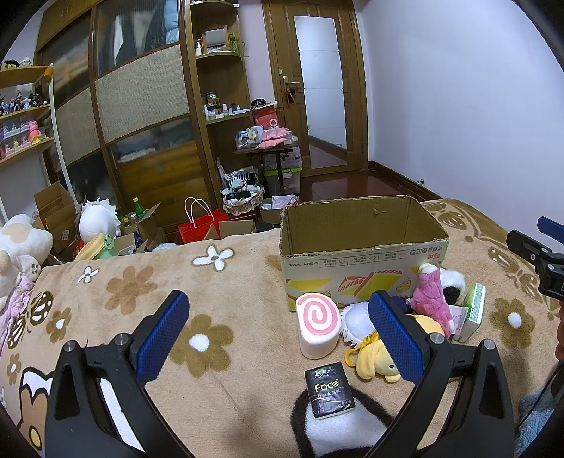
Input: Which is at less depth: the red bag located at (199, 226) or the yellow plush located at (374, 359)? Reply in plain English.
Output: The closer one is the yellow plush.
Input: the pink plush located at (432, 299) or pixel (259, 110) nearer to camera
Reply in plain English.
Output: The pink plush located at (432, 299), I think.
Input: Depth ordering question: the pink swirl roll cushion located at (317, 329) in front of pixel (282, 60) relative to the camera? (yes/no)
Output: Yes.
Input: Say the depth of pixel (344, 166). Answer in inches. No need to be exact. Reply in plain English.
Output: 84 in from the camera.
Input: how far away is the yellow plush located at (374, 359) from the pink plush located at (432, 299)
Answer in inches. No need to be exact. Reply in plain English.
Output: Roughly 4 in in a straight line.
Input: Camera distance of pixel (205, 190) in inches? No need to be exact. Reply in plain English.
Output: I'd estimate 55 in.
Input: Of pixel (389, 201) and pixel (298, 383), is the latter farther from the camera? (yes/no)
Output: No.
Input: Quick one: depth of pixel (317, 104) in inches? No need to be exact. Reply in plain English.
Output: It's roughly 70 in from the lens.
